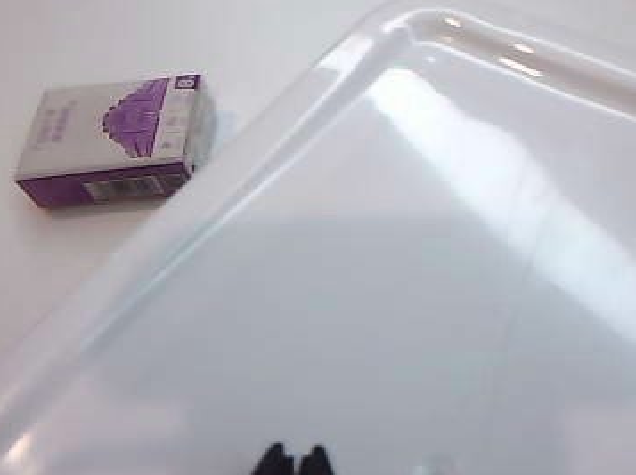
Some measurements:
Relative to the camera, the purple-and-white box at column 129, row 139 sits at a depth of 34.4 centimeters.
